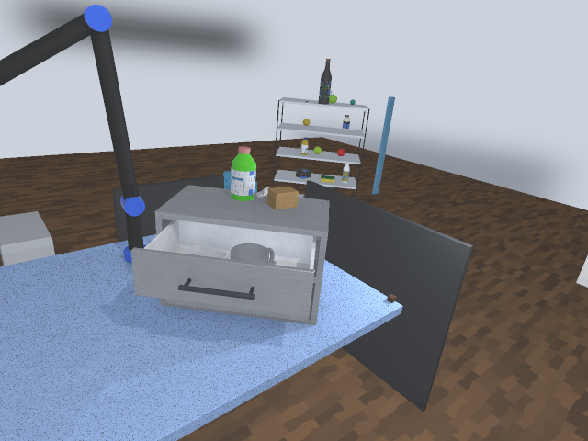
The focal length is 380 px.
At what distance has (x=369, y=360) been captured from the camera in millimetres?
1695

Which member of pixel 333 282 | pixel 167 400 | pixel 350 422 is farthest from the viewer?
pixel 350 422

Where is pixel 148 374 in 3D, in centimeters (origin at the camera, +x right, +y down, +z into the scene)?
(-29.7, 31.4, 77.9)

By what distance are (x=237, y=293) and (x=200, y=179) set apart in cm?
226.5

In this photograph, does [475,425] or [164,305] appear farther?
[475,425]

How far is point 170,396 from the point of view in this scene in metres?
0.733

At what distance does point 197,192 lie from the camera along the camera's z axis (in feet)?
3.435

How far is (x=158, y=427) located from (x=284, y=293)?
32.1 centimetres

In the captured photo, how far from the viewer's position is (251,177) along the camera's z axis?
1000 millimetres

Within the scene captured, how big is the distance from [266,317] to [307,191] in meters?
0.925

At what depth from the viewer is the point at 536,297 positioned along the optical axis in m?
2.419

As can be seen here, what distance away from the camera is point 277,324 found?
96.1 cm

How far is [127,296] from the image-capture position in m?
1.018

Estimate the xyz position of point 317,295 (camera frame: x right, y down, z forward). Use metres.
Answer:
(0.058, 0.184, 0.938)

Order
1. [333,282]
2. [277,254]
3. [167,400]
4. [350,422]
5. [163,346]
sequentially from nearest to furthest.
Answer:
[167,400], [163,346], [277,254], [333,282], [350,422]

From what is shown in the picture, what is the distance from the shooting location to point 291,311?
2.523 feet

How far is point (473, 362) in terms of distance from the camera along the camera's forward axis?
5.936ft

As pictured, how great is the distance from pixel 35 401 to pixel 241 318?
0.443 metres

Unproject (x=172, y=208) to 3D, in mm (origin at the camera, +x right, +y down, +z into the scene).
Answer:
(-295, -30, 926)

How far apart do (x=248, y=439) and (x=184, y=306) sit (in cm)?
66.4

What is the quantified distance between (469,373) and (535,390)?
0.269 metres

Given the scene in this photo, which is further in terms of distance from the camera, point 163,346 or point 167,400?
point 163,346
